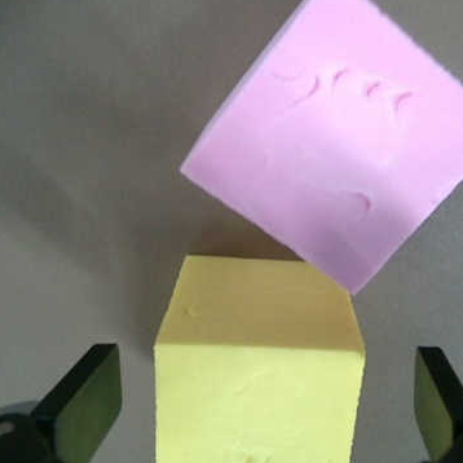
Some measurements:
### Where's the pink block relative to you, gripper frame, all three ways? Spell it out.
two centimetres right, then eight centimetres up, then three centimetres back

